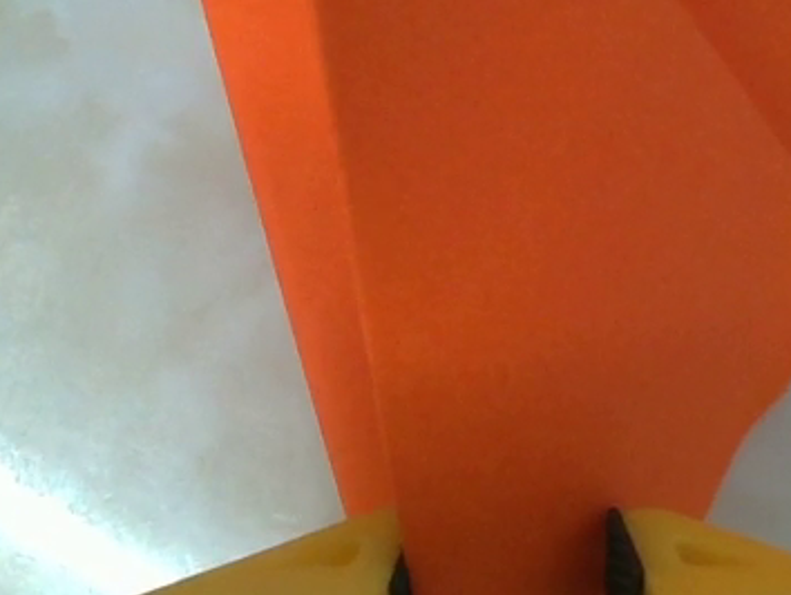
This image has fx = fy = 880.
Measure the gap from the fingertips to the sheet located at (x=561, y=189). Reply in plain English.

The Euclidean distance from the gripper fingertips to the sheet located at (x=561, y=189) is 0.039m.

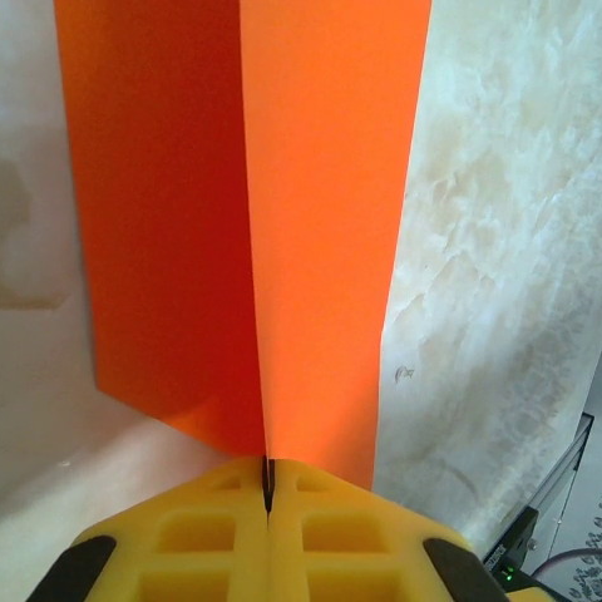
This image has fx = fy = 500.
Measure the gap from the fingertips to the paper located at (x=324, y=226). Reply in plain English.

The Euclidean distance from the gripper fingertips to the paper located at (x=324, y=226) is 0.060m.

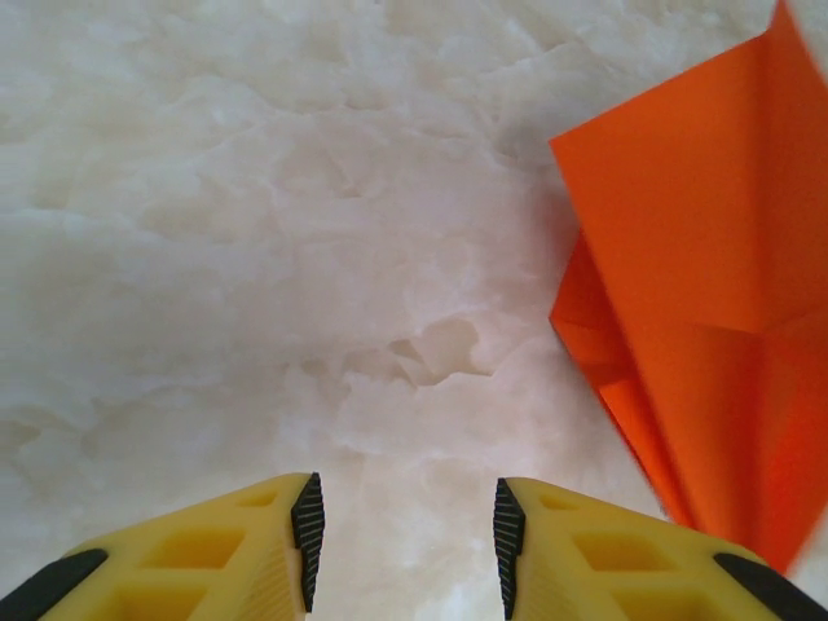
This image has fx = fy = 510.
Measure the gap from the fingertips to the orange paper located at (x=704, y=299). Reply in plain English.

The Euclidean distance from the gripper fingertips to the orange paper located at (x=704, y=299) is 0.141m.

